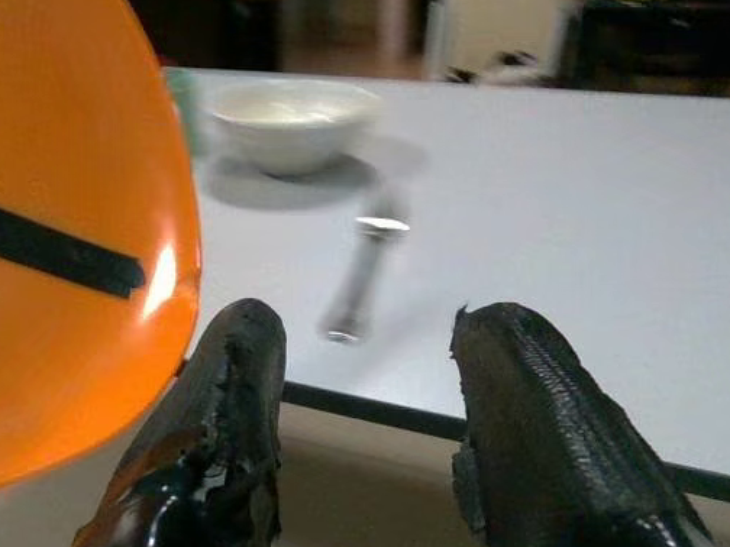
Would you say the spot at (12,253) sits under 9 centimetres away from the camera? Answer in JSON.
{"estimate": false}
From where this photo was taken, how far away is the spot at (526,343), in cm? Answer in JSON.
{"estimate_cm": 8.1}
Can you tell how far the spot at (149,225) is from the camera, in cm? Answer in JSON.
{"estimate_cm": 23.9}
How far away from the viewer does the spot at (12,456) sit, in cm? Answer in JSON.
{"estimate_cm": 17.6}
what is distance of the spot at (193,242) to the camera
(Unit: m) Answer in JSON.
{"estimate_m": 0.245}
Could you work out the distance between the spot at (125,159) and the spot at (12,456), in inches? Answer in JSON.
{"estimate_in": 4.7}
